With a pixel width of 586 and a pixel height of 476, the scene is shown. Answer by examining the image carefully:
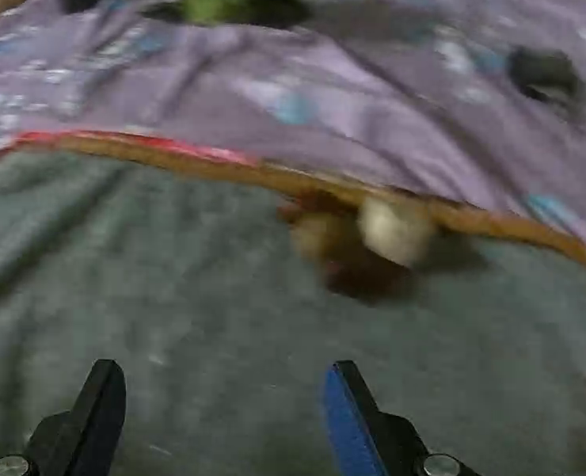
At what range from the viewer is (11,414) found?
6.72 inches

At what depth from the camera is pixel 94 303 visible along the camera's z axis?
0.693 feet

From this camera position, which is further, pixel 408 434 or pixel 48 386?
pixel 48 386

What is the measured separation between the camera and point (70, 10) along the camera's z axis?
0.51 meters

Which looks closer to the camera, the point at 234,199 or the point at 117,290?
the point at 117,290

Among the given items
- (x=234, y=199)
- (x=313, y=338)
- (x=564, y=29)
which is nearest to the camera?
(x=313, y=338)

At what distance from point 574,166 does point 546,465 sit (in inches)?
7.55

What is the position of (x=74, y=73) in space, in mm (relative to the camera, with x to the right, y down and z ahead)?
(-190, -150, 386)

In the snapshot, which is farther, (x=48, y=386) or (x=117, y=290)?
(x=117, y=290)

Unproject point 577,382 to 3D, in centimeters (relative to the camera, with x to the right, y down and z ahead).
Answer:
(12.0, 5.7, 17.1)

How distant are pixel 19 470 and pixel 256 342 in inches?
5.31

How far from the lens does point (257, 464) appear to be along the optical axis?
0.531 ft

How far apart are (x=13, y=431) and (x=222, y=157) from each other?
0.18 m

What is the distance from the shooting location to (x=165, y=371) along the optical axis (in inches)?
7.40

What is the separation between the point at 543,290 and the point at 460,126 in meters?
0.14

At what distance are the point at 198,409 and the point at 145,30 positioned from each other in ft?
1.28

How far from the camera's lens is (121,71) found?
14.79 inches

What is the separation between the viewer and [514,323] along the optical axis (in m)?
0.19

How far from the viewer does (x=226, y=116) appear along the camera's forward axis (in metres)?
0.31

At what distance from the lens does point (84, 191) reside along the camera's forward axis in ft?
0.85

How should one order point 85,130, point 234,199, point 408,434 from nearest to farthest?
1. point 408,434
2. point 234,199
3. point 85,130

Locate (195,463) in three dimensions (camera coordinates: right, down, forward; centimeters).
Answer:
(-3.3, 8.2, 16.2)

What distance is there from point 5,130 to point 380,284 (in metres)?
0.31
